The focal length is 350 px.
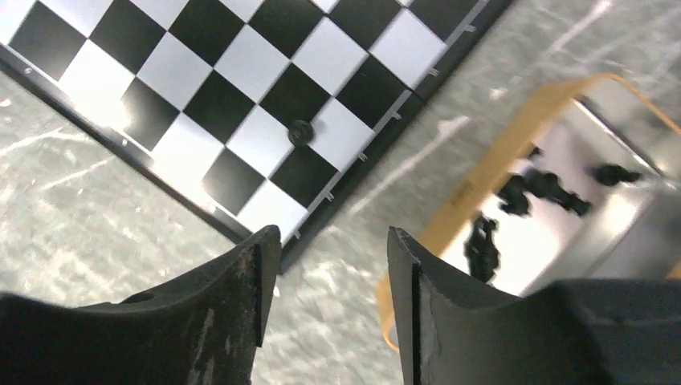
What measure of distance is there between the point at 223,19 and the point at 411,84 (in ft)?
0.37

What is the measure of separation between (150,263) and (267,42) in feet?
0.55

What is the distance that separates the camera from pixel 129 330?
0.05m

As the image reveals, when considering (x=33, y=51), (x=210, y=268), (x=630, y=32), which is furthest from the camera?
(x=630, y=32)

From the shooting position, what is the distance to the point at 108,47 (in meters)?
0.20

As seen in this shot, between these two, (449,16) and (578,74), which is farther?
(578,74)

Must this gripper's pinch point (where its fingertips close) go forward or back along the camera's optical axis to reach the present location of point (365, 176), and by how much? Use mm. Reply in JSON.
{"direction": "forward", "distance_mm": 67}

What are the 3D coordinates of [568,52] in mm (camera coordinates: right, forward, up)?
(142, 221, 89)

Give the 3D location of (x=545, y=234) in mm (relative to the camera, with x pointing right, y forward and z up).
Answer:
(138, 241, -30)

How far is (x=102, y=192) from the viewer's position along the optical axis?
228 millimetres

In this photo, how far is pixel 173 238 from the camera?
9.26 inches

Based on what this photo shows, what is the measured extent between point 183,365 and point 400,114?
176mm

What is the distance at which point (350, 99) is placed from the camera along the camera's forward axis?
0.21m

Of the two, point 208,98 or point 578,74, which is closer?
point 208,98

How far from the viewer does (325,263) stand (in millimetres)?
242

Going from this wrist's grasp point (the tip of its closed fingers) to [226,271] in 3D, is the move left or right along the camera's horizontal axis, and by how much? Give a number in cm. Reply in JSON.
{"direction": "left", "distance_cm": 2.6}

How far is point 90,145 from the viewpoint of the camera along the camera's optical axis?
0.22 m

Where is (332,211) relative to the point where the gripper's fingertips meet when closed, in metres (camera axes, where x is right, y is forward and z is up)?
(-0.003, 0.070, 0.006)

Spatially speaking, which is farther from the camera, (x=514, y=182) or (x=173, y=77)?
(x=514, y=182)

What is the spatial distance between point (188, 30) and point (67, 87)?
0.255 ft

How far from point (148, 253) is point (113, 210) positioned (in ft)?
0.12

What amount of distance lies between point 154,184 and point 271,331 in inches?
5.09

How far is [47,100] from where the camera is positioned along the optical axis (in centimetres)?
20.1

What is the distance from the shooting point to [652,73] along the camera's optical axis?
0.23 meters

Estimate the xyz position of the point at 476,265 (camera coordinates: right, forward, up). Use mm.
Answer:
(87, 234, -50)

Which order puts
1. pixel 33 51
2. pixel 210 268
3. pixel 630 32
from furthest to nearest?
pixel 630 32 > pixel 33 51 > pixel 210 268

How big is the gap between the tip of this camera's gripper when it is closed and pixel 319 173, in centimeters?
7.2
